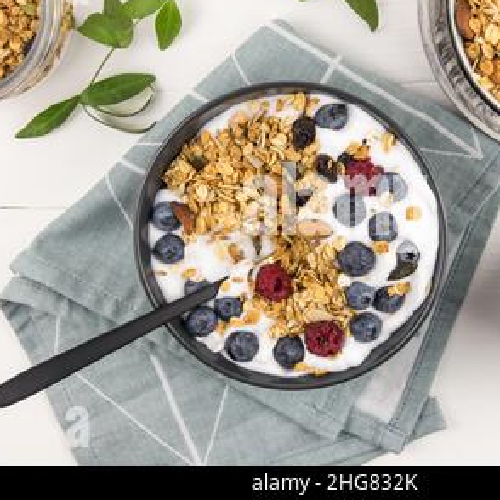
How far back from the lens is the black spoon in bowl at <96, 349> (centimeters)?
67.7 centimeters

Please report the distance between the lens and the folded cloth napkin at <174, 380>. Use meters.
0.763 meters

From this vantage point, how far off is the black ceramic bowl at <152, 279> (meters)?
0.701 meters

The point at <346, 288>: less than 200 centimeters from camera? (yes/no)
yes

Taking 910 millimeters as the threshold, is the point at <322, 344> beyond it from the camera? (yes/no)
no

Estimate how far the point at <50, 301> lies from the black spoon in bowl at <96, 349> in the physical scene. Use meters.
0.089 meters

